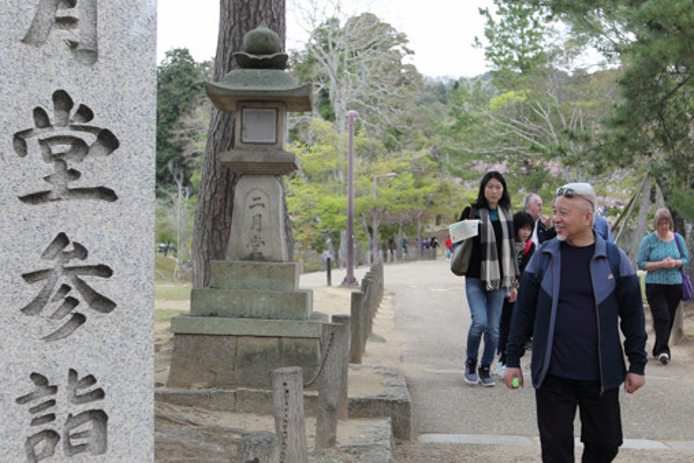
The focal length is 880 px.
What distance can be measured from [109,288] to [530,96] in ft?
86.9

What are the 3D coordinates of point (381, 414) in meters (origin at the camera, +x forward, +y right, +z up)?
(6.30, 0.26, -1.33)

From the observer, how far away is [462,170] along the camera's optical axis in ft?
100

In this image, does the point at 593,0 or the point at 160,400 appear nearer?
the point at 160,400

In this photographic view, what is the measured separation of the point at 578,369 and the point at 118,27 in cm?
259

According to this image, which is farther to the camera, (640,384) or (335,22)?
(335,22)

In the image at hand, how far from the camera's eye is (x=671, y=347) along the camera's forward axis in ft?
35.5

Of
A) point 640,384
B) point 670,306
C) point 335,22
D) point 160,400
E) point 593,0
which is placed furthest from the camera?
point 335,22

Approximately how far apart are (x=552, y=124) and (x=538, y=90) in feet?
7.49

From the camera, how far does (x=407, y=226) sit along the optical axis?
4698 cm

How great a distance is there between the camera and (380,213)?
36.1 metres

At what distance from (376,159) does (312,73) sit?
4739mm

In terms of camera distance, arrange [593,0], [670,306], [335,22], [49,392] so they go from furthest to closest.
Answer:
[335,22] → [593,0] → [670,306] → [49,392]

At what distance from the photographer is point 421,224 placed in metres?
44.5

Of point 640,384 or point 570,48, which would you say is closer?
point 640,384

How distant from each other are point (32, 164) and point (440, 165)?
32.4 m

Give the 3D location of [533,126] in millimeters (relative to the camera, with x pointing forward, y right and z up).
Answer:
(26103, 5580, 3130)

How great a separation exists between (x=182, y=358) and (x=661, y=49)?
25.1ft

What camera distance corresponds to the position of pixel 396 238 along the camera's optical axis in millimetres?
45478

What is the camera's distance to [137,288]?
7.95 feet

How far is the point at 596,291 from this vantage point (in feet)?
13.2

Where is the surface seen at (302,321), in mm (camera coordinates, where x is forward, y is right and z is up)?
(6664, -333, -687)

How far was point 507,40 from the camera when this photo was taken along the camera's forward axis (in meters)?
34.3
